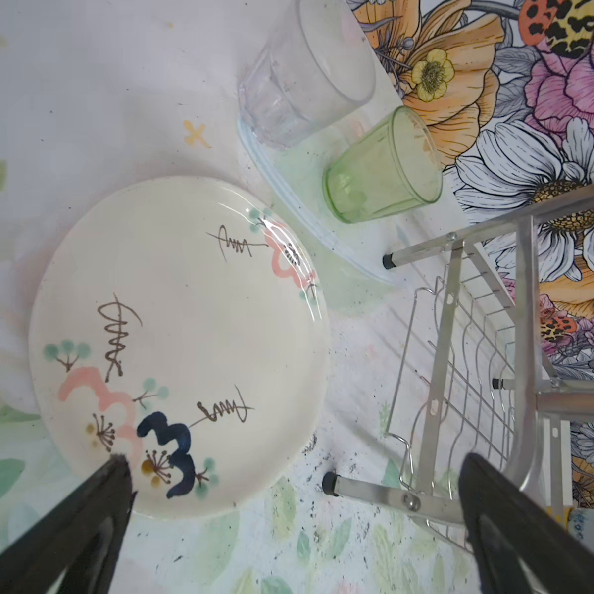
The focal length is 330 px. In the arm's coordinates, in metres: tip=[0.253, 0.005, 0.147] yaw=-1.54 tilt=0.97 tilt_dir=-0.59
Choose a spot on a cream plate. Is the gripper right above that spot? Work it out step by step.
Cream plate: pixel (183, 334)
Spot straight below the gripper: (146, 433)
Error right in the picture ≈ 0.017 m
Error up in the picture ≈ 0.055 m
Picture right, in the arm's axes = (cos(yaw), sin(yaw)) = (cos(-1.54), sin(-1.54)) = (0.031, -1.000)
Picture up, in the arm's axes = (-sin(yaw), cos(yaw)) = (1.000, 0.031)
Move = error right × picture right + error up × picture up = 0.017 × (0.031, -1.000) + 0.055 × (1.000, 0.031) = (0.056, -0.015) m
Target = tip + move = (0.253, 0.005) + (0.056, -0.015) = (0.309, -0.010) m
Distance to move = √(0.056² + (-0.015)²) = 0.058 m
Lined up (within 0.02 m)? 0.058 ≥ 0.02, so no
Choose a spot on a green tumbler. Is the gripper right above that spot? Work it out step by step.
Green tumbler: pixel (378, 174)
Spot straight below the gripper: (146, 433)
Error right in the picture ≈ 0.147 m
Error up in the picture ≈ 0.184 m
Picture right, in the arm's axes = (cos(yaw), sin(yaw)) = (cos(-1.54), sin(-1.54)) = (0.031, -1.000)
Picture up, in the arm's axes = (-sin(yaw), cos(yaw)) = (1.000, 0.031)
Move = error right × picture right + error up × picture up = 0.147 × (0.031, -1.000) + 0.184 × (1.000, 0.031) = (0.189, -0.141) m
Target = tip + move = (0.253, 0.005) + (0.189, -0.141) = (0.442, -0.136) m
Distance to move = √(0.189² + (-0.141)²) = 0.236 m
Lined up (within 0.02 m)? 0.236 ≥ 0.02, so no
